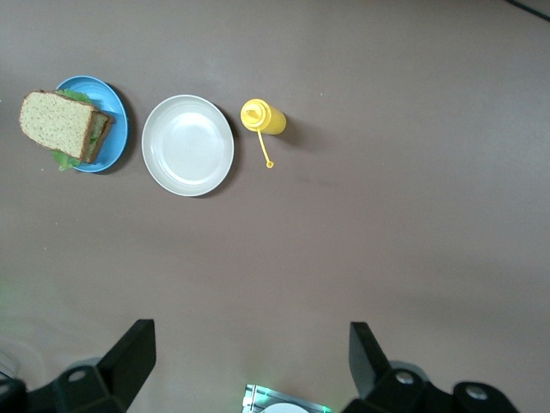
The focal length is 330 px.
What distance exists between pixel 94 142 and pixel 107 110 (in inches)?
2.88

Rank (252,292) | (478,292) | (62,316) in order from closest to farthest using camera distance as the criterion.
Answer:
(478,292)
(252,292)
(62,316)

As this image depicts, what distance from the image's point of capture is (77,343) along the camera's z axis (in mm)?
837

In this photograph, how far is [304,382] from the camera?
0.721m

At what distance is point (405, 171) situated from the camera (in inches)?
23.69

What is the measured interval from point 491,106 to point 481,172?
11.2 centimetres

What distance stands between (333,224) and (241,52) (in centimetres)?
37.2

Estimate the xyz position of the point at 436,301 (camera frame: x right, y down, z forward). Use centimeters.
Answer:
(30.5, 17.8, 63.0)

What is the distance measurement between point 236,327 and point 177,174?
357mm

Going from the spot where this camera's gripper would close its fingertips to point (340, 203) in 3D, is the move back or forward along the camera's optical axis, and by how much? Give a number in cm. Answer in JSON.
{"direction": "forward", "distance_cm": 47.3}

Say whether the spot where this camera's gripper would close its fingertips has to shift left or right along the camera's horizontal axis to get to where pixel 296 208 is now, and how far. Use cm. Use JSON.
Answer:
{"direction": "right", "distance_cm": 4.8}

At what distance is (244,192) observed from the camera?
0.676 meters

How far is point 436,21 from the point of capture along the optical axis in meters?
0.552

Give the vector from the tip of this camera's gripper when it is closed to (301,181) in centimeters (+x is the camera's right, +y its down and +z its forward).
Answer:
(5.8, -11.0, 48.2)

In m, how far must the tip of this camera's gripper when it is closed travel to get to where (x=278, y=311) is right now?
0.566

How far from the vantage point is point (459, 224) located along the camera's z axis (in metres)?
0.598

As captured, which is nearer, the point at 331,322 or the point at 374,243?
the point at 374,243

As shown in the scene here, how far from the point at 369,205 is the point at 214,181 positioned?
1.005 ft

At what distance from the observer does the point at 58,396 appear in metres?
0.097

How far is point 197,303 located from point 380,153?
502 mm

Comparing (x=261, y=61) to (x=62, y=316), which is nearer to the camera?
(x=261, y=61)

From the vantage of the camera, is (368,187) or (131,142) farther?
(131,142)

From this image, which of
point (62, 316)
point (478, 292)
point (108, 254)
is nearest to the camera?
point (478, 292)

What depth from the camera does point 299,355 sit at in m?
0.713

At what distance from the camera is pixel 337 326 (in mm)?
682

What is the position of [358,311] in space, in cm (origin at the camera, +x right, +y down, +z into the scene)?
(16.4, 20.9, 66.7)

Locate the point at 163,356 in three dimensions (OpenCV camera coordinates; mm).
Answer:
(-271, 355, 789)
